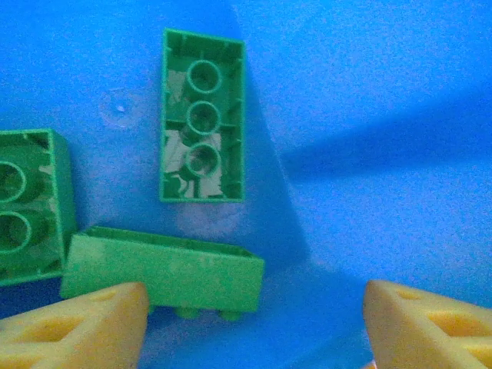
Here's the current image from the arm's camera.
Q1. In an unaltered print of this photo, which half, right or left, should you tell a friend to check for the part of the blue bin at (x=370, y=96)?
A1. right

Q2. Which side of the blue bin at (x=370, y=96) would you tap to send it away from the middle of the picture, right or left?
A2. left

